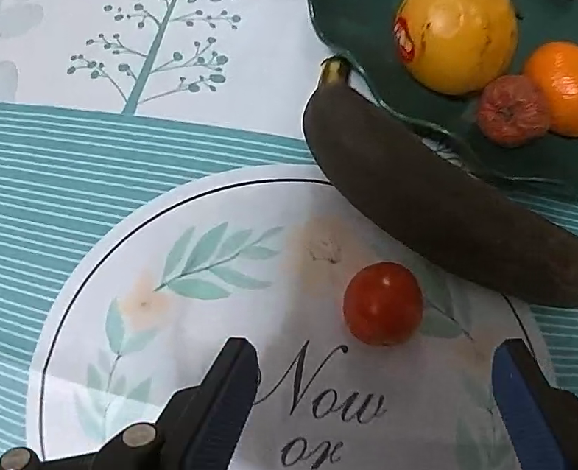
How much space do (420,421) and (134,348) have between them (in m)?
0.105

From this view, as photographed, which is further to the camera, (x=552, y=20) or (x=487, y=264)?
(x=552, y=20)

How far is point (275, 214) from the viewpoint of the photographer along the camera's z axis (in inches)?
6.81

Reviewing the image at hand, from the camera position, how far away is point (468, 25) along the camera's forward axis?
0.149 meters

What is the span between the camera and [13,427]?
0.140 meters

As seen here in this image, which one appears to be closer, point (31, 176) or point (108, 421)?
point (108, 421)

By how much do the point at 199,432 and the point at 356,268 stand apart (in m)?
0.098

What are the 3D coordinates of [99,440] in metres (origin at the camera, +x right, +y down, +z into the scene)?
(-0.071, 0.072, 0.141)

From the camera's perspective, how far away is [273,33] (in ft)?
0.675

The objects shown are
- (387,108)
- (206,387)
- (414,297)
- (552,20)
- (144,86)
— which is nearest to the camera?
(206,387)

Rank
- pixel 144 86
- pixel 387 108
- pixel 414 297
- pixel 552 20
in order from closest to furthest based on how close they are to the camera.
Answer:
pixel 414 297 → pixel 387 108 → pixel 144 86 → pixel 552 20

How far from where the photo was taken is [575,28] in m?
0.216

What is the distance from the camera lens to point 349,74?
0.191 meters

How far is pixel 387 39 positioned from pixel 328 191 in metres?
0.077

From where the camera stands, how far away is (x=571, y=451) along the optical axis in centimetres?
6.3

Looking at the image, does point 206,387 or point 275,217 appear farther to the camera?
point 275,217

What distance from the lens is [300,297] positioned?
0.162 m

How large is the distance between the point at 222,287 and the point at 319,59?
114 mm

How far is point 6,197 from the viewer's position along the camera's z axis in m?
0.172

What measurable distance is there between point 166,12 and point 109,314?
5.96 inches

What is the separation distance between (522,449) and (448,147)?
0.379 feet

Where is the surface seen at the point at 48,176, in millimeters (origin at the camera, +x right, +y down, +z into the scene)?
(-106, -24, 176)

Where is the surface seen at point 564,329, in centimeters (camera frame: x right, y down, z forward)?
(11.2, 4.0, 15.9)
